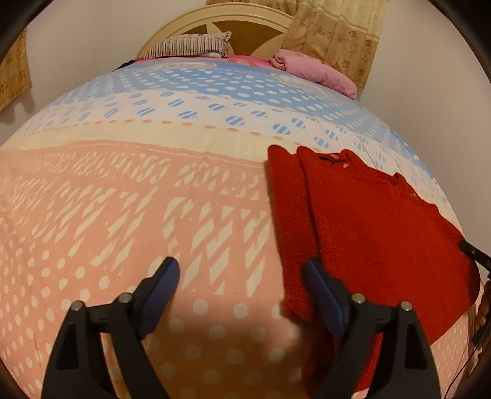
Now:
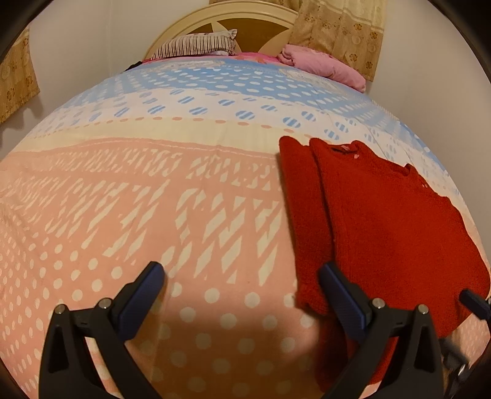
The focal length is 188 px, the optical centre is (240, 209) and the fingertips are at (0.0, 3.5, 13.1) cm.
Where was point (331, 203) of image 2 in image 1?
[318, 214]
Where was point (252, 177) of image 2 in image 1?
[240, 187]
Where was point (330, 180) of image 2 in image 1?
[317, 190]
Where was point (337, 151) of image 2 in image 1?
[325, 160]
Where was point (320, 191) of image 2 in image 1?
[307, 201]
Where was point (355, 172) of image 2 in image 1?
[343, 182]
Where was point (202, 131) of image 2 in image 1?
[191, 136]
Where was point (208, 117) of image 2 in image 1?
[197, 122]
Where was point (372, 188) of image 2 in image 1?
[360, 198]
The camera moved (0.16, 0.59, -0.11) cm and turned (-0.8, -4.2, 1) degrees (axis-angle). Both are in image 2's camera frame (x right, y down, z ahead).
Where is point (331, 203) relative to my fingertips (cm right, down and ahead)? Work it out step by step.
Match in image 1: (318, 214)
Lens distortion: small
Without the rotation = (318, 214) rotated by (0.8, 4.2, -1) degrees = (335, 210)
Disparity in y = 210 - 203 = 7 px, too small to triangulate
Estimated depth ≈ 12.6 cm
Right of the camera ≈ 6.7 cm
Down from the camera ≈ -0.4 cm
From the fingertips = (right, down, depth) - fingertips = (6.7, -0.4, 12.6) - (0.0, 3.5, 13.1) = (6.7, -3.9, -0.5) cm
Is that point where the fingertips would close? no
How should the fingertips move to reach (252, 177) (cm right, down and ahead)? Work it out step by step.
Match in image 1: (240, 187)
Lens distortion: small
Without the rotation = (240, 187) rotated by (0.8, 4.2, -1) degrees = (253, 184)
Disparity in y = 184 - 177 = 7 px, too small to triangulate
Estimated depth ≈ 17.5 cm
Right of the camera = (x - centre x) · depth / focal length = (252 - 240) · 17.5 / 188 = 1.1 cm
Down from the camera = (y - centre y) · depth / focal length = (177 - 209) · 17.5 / 188 = -3.0 cm
From the fingertips = (right, down, depth) - fingertips = (1.1, -3.0, 17.5) - (0.0, 3.5, 13.1) = (1.1, -6.5, 4.4) cm
Is that point where the fingertips would close? no
